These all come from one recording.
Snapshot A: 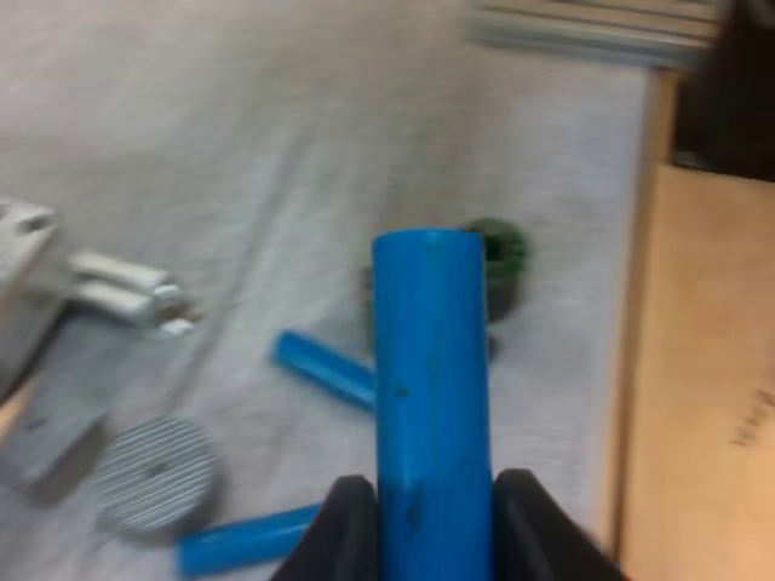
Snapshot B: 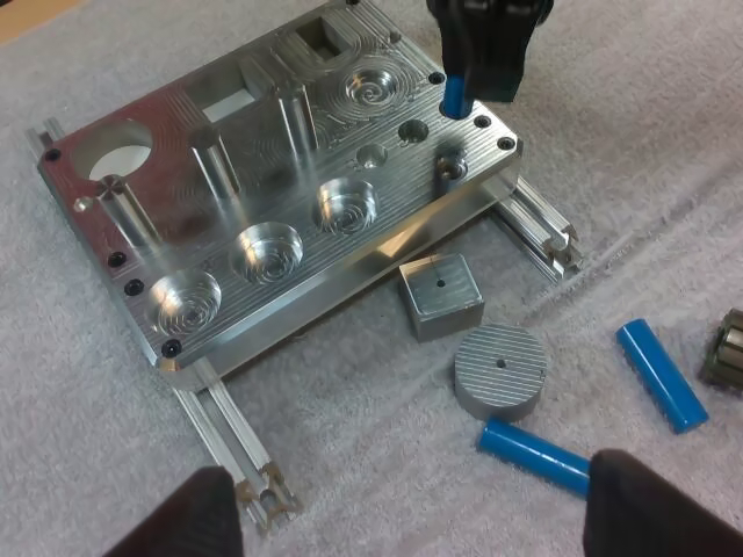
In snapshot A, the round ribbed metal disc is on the left.
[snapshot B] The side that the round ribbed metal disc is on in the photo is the right.
